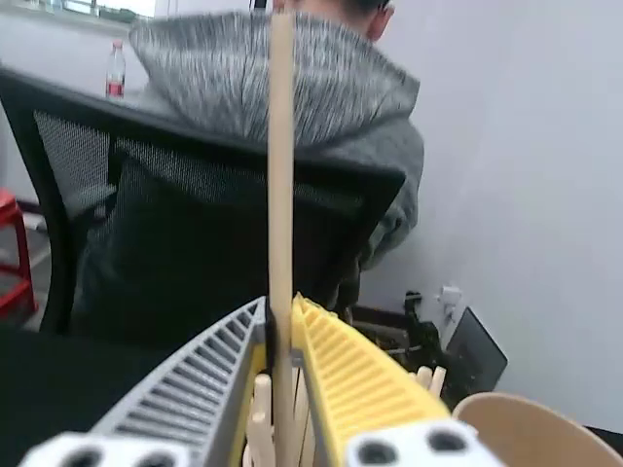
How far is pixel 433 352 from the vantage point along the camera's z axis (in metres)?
1.337

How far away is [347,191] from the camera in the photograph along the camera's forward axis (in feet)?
1.656

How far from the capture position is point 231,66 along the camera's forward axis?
55.5 cm

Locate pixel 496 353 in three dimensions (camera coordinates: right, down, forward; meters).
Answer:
(0.492, 0.315, 1.110)

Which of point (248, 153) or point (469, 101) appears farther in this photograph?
point (469, 101)

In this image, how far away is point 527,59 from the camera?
1.198 m

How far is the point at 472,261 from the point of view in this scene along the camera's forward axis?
4.158 feet

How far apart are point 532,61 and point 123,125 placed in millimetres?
1112

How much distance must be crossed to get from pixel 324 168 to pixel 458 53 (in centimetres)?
117.3

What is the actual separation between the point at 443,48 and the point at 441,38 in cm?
3.3

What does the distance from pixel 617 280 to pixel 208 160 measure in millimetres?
770

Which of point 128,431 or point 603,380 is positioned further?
point 603,380

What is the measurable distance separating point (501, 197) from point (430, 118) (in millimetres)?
432

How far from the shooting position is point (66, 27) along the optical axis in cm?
185.0

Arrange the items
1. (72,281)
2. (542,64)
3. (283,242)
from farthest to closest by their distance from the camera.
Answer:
(542,64) → (72,281) → (283,242)

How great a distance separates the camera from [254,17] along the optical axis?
1.891 ft

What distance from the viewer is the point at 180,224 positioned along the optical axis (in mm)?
576

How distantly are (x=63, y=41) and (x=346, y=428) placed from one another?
221.1cm

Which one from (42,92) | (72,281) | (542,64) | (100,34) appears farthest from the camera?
(100,34)

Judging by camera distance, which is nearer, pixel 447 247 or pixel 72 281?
pixel 72 281

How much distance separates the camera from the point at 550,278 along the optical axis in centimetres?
97.5

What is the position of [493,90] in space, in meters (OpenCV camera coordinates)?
(0.583, -0.414, 1.342)

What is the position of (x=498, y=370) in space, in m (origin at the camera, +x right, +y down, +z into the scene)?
(0.488, 0.350, 1.091)
